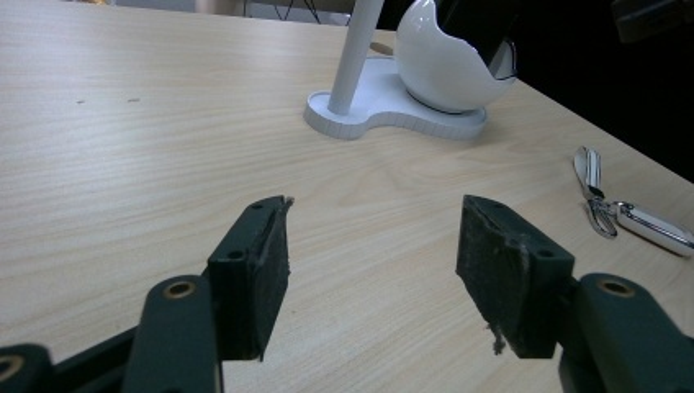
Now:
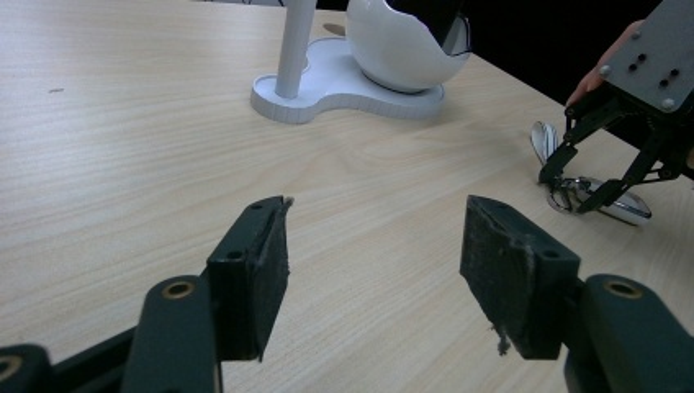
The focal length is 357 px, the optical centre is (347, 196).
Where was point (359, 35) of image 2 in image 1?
[407, 55]
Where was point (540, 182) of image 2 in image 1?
[583, 206]
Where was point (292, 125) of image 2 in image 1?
[343, 140]
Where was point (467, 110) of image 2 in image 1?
[508, 132]
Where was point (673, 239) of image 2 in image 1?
out of view
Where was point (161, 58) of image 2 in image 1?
[222, 72]
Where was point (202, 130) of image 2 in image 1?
[262, 142]
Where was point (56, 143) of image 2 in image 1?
[137, 149]
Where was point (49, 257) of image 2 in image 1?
[137, 255]
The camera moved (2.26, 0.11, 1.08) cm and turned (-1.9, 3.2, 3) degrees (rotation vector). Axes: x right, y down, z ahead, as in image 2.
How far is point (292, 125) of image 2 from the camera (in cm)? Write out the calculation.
Same point in image 1: (343, 140)
Lens distortion: small
Corrected for the turn = (343, 140) rotated by (1.9, -3.2, -3) degrees = (320, 128)
Disparity in x = 320 - 292 = 28 px
Pixels from centre = 320 - 347 = -27 px
Depth = (focal length * move right - pixels from centre * move ahead) / disparity = (357 * 2.26 - (-27) * 1.08) / 28 = (806.82 - (-29.16)) / 28 = 835.98 / 28 = 29.9 cm
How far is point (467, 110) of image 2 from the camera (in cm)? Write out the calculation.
Same point in image 1: (508, 132)
Lens distortion: small
Corrected for the turn = (508, 132) rotated by (1.9, -3.2, -3) degrees = (482, 114)
Disparity in x = 482 - 467 = 15 px
Pixels from centre = 482 - 347 = 135 px
Depth = (focal length * move right - pixels from centre * move ahead) / disparity = (357 * 2.26 - 135 * 1.08) / 15 = (806.82 - 145.8) / 15 = 661.02 / 15 = 44.1 cm
